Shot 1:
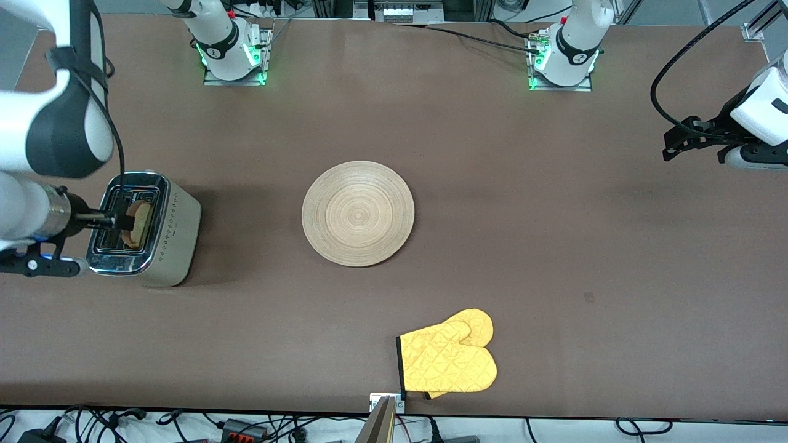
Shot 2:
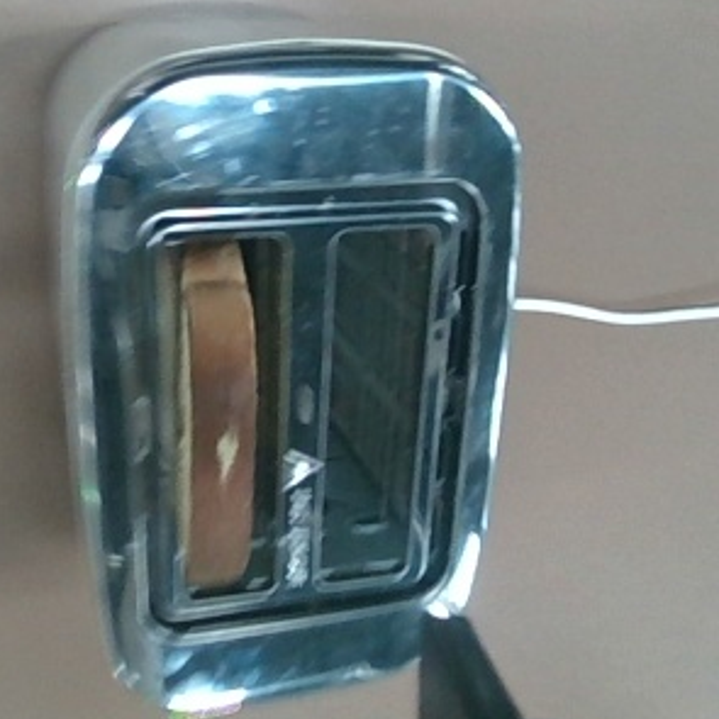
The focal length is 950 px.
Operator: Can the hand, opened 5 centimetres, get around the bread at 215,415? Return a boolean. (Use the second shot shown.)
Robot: True
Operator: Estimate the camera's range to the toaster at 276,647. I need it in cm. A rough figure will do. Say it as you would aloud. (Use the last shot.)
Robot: Thirty-six centimetres
